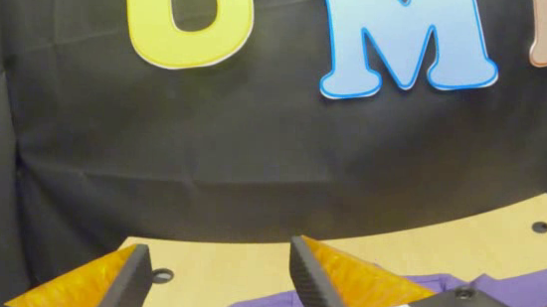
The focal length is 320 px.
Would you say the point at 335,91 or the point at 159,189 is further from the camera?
the point at 159,189

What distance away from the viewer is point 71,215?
903 mm

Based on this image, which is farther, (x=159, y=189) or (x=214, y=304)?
(x=159, y=189)

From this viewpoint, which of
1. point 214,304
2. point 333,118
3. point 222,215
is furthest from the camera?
point 222,215

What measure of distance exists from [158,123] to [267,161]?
29.6 cm

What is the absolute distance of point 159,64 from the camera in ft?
2.372

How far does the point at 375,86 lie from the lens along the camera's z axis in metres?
0.650

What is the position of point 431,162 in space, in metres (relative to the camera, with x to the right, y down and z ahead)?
(0.382, 0.039, 0.706)

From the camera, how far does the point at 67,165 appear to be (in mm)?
838

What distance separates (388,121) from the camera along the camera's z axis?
2.188 ft

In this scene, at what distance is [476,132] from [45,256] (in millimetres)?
1510

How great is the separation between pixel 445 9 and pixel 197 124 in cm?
67.0

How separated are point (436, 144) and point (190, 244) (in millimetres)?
674

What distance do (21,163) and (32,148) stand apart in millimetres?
105

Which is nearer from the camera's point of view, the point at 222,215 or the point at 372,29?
the point at 372,29

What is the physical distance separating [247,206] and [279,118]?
0.840 feet

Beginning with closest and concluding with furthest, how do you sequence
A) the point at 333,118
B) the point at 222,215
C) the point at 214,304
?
1. the point at 214,304
2. the point at 333,118
3. the point at 222,215

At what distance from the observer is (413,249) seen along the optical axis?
27.68 inches

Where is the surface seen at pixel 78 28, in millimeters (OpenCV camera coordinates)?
(-558, -397, 720)

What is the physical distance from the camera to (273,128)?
2.365ft

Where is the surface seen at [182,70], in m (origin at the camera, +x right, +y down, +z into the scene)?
(-0.218, -0.228, 0.719)

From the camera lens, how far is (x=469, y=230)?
712mm

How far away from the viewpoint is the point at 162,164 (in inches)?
30.96
